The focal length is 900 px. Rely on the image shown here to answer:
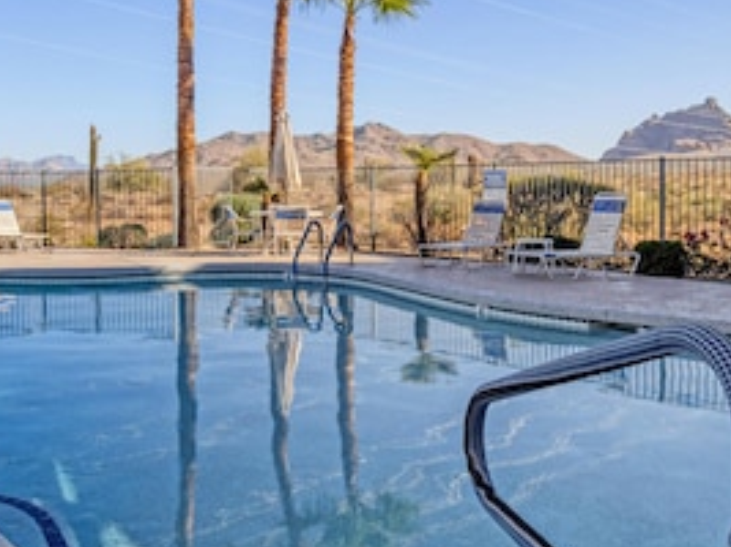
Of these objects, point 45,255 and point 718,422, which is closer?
point 718,422

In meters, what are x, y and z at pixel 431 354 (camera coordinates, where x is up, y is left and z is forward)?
(-0.67, -0.52, 8.05)

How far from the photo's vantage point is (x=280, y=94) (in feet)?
52.6

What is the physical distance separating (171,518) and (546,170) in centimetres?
1330

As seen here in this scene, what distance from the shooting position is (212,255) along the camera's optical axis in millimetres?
14329

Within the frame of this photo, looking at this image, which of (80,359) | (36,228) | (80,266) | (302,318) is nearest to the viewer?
(80,359)

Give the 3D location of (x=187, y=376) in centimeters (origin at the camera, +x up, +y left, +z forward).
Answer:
(-79, 140, 698)

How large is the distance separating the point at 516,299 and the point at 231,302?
3.34 metres

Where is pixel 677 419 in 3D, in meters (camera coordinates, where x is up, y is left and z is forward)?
(-0.89, -1.91, 6.20)

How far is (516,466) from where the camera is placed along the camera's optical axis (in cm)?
514

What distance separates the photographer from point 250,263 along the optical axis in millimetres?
13146

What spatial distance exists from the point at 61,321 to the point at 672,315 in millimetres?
5907

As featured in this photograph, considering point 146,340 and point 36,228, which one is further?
point 36,228

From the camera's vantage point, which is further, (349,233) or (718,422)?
(349,233)

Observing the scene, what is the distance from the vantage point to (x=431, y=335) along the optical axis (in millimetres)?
9003

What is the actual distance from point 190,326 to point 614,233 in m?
5.59

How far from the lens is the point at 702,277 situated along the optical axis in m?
12.5

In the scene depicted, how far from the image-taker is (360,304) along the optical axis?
11.0m

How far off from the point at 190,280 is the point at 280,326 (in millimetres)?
4004

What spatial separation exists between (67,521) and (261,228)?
495 inches

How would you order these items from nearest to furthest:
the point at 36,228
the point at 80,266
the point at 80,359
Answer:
1. the point at 80,359
2. the point at 80,266
3. the point at 36,228

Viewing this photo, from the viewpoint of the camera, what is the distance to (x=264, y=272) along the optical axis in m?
12.9

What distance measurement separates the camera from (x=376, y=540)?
157 inches
